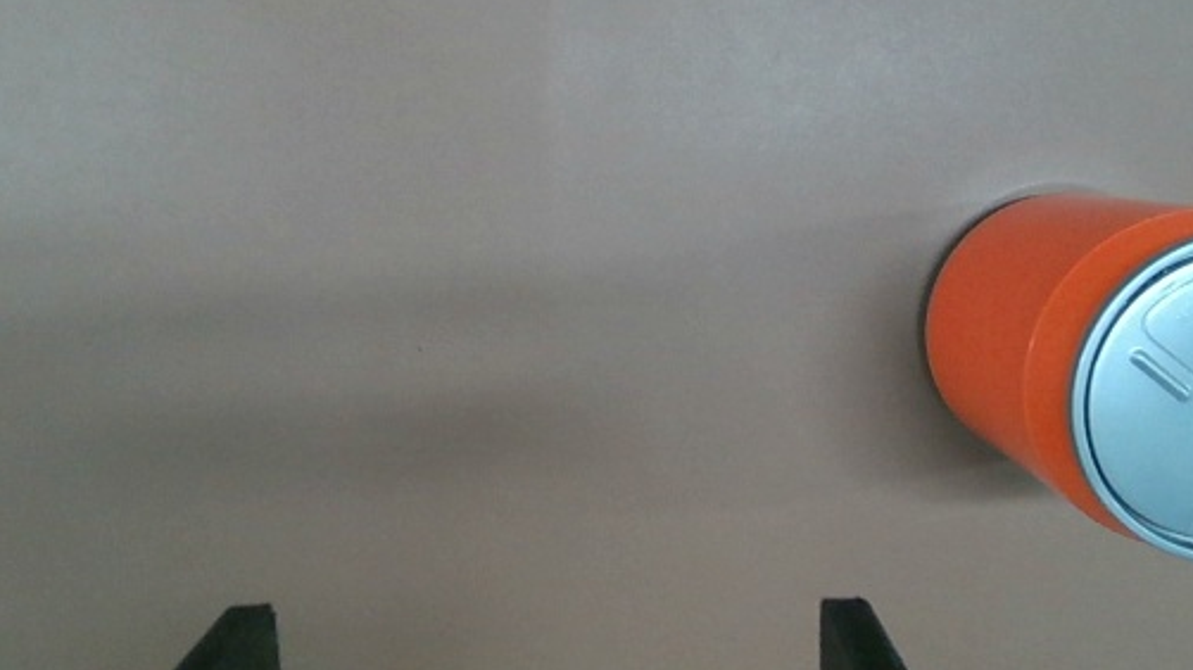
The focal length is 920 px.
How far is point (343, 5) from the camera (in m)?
0.611
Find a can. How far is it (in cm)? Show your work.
Position in the image: (1163, 357)
Edges: (1131, 535), (1169, 205)
Apparent span = √((1169 - 1131)² + (535 - 205)²) = 332 px
Physical span ≈ 16.6 cm
Depth = focal length · physical span / apparent span = 920 · 16.6 / 332 = 46.0 cm
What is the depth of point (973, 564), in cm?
66.0
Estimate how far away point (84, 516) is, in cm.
67.1
